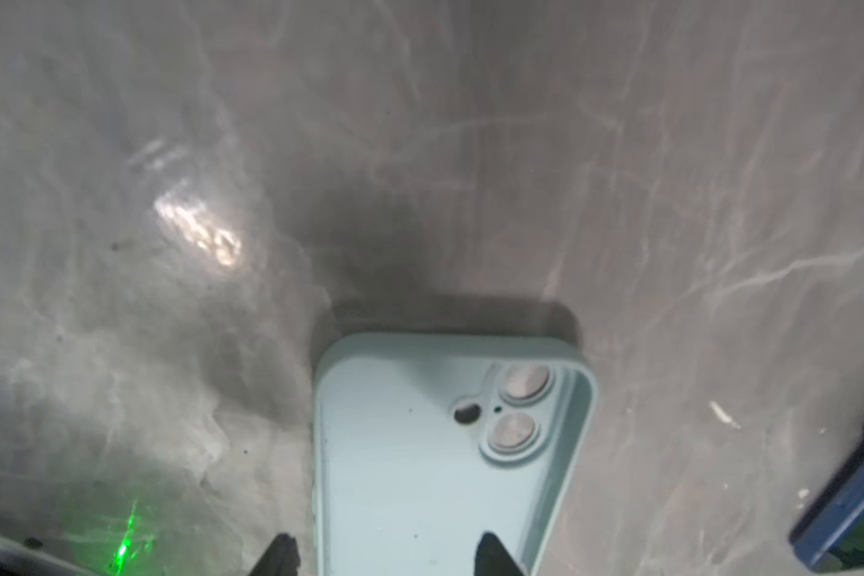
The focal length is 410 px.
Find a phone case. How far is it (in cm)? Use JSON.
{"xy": [438, 469], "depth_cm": 12.4}
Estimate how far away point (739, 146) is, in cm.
9.3
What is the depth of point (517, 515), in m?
0.14
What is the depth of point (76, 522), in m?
0.12
